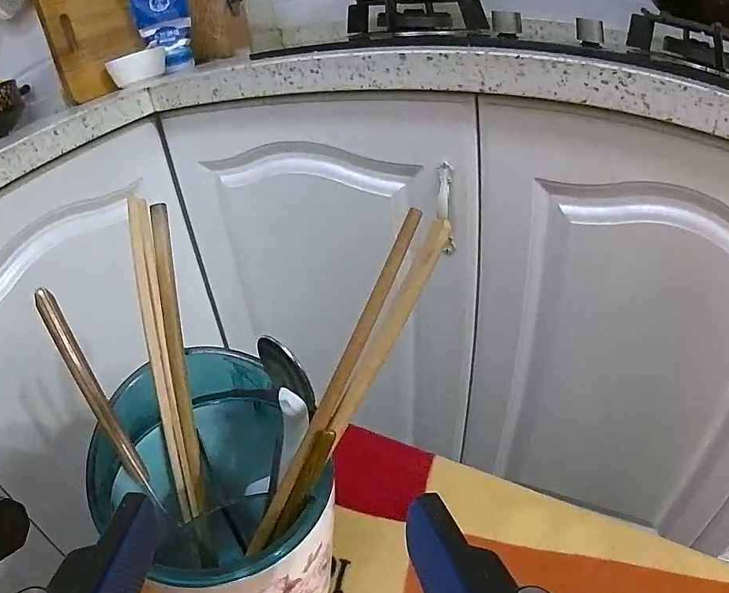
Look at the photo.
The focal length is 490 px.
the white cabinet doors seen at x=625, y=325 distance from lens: 50.7 centimeters
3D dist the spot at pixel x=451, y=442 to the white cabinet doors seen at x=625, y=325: 35.3 centimeters
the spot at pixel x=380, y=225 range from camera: 59.5 centimeters
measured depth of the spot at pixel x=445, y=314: 62.3 centimeters
